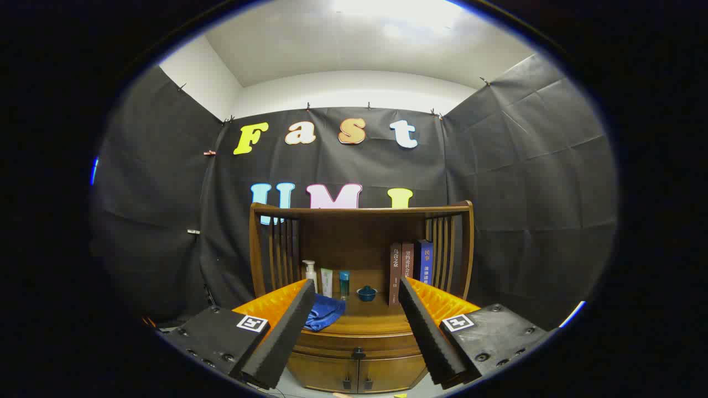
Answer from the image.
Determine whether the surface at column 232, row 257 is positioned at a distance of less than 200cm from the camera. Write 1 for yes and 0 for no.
1
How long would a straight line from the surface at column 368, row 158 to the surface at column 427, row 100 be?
Approx. 98.4cm.
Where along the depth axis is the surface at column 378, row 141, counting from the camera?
Approx. 118.1cm.
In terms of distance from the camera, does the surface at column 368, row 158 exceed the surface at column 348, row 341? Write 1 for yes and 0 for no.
1
